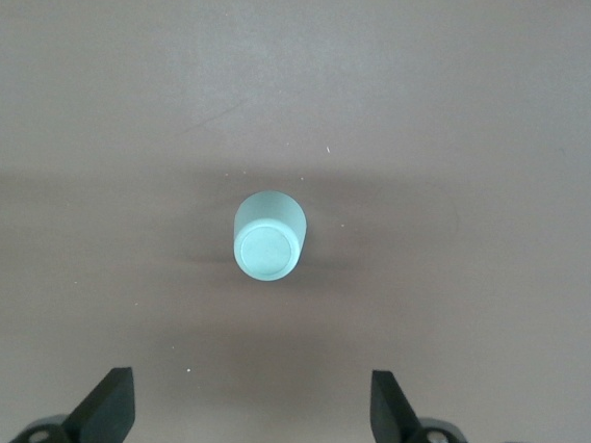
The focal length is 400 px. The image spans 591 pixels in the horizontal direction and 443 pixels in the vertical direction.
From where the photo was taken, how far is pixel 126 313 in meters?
0.445

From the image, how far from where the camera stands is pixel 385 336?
0.460 meters

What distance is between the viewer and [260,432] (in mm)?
491

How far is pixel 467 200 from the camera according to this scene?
42.1cm

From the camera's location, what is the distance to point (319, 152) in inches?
15.95

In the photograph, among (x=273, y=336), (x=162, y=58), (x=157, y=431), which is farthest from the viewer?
(x=157, y=431)

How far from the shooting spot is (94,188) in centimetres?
40.9

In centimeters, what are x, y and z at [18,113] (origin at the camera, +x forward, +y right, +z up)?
(38.8, -27.3, 10.6)

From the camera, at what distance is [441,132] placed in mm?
403

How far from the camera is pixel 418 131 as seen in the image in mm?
402

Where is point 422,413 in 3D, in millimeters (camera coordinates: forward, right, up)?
(488, 156, -235)

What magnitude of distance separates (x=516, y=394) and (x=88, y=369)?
0.514 metres

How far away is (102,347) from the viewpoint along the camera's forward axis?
0.456 meters

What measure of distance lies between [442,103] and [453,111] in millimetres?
13

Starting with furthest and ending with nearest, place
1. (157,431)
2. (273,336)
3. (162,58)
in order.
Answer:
(157,431)
(273,336)
(162,58)

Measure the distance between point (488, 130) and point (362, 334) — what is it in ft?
0.829

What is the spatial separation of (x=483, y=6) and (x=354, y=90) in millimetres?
136

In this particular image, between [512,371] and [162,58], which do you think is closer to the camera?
[162,58]

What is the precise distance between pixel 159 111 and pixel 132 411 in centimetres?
30.8

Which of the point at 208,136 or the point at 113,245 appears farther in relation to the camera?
the point at 113,245

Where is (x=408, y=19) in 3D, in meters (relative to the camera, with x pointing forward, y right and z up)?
(0.376, 0.104, 0.186)

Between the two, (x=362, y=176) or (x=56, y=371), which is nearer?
(x=362, y=176)

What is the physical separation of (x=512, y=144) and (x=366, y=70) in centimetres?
16.4
